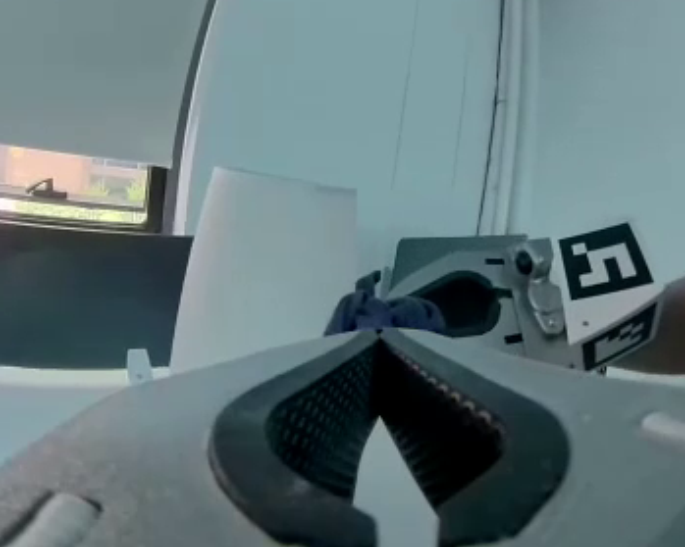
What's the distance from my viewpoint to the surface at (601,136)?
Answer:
Close to 83.1 cm.
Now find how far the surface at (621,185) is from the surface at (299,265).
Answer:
It's about 130.4 cm.
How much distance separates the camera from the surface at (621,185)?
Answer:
Depth: 82.4 cm.
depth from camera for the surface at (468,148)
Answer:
Approximately 94.2 cm.
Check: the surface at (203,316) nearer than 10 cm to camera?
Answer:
Nope.
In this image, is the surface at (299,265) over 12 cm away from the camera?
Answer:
Yep.
